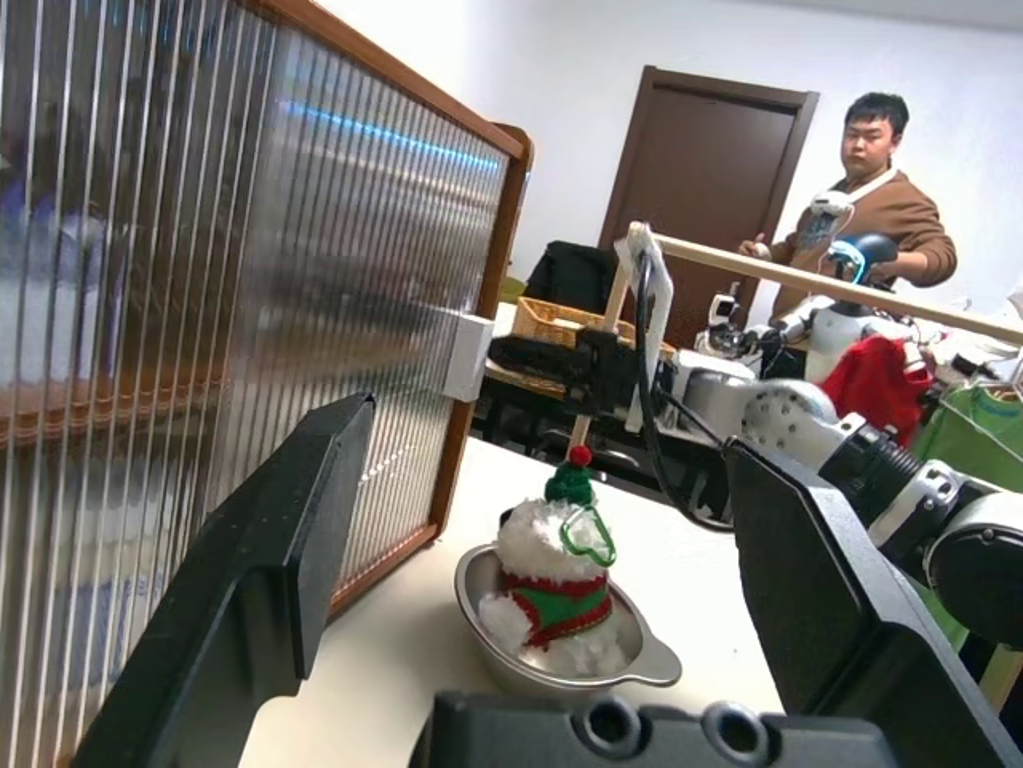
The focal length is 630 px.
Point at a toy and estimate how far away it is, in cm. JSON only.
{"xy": [549, 616], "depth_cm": 37.2}
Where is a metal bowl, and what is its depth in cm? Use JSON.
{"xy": [656, 664], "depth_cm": 36.8}
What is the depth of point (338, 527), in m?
0.087
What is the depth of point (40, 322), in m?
0.172
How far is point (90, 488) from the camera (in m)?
0.201
